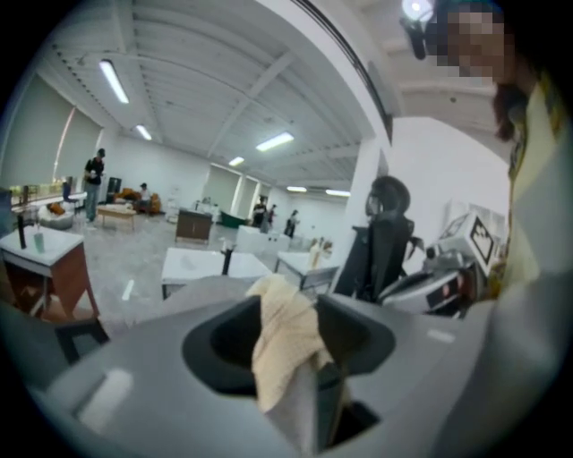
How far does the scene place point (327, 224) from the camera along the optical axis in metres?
5.160

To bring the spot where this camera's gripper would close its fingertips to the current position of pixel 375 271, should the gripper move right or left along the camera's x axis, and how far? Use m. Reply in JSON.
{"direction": "right", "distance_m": 0.433}

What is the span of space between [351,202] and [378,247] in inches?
50.40

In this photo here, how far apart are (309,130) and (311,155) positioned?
0.876 metres

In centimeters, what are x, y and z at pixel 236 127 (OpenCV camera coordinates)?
(-119.1, -239.3, 258.5)

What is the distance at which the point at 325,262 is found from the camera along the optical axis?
1.624 m

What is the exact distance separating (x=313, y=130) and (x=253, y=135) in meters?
1.564

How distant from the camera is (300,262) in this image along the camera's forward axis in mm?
1423

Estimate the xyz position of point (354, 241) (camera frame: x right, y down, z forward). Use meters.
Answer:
(0.643, 0.109, 1.212)

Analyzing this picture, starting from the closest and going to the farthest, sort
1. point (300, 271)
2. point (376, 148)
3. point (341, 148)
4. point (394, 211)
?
point (394, 211), point (300, 271), point (376, 148), point (341, 148)

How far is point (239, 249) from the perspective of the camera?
3.425 m

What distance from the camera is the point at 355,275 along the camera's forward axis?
43.03 inches

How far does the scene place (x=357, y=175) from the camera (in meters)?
1.674

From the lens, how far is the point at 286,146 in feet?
10.198

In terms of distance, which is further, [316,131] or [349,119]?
[316,131]

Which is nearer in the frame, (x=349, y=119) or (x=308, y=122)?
(x=349, y=119)

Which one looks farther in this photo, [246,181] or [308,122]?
[246,181]

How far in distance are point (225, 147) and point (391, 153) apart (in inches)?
179.88

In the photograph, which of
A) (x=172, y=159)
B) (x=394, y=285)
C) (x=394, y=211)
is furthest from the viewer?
(x=172, y=159)

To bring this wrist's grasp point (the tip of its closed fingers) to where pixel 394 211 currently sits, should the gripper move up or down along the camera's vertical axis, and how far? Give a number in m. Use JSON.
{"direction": "up", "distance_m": 0.111}

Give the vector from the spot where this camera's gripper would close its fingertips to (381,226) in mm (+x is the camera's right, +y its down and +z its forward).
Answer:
(399, -66, 406)

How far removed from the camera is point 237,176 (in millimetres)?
5171

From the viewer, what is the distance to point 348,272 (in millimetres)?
1180

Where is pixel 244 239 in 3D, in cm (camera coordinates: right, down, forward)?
(-108.8, 24.2, 330.6)

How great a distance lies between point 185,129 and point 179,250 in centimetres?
399.1

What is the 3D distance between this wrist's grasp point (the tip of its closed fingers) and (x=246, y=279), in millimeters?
809

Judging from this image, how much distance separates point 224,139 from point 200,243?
297.4cm
